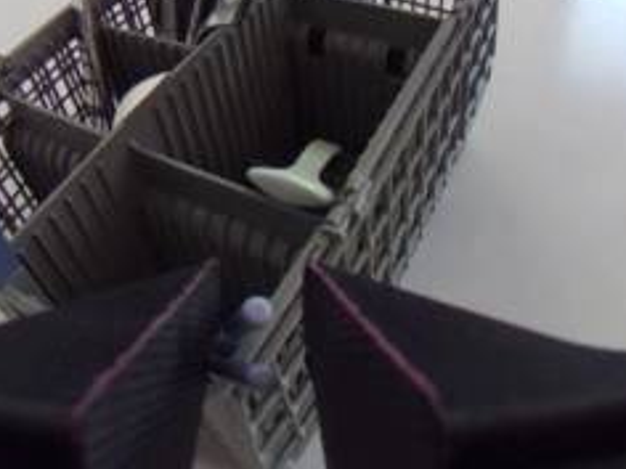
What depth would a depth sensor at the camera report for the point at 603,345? 24.2 cm.
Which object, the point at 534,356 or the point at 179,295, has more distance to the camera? The point at 179,295.
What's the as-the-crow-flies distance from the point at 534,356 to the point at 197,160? 17.0 cm.
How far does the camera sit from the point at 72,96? 22.7 cm.
